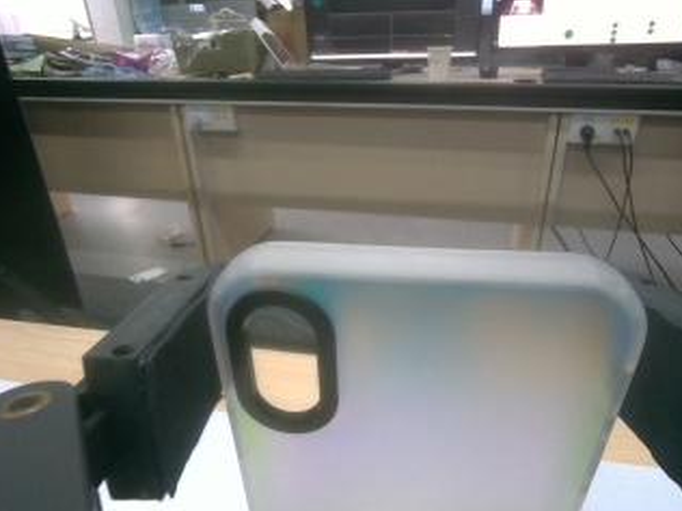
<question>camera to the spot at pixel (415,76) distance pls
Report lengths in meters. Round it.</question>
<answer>1.5 meters.</answer>
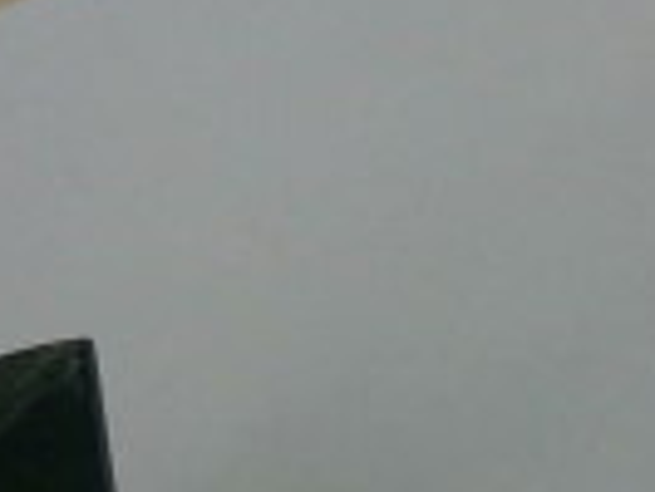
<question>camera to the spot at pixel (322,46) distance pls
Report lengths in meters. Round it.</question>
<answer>0.4 meters.</answer>
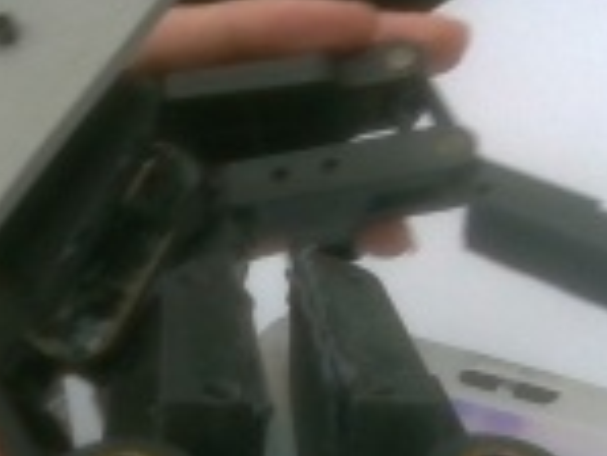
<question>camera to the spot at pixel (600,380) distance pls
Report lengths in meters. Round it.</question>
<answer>0.3 meters.</answer>
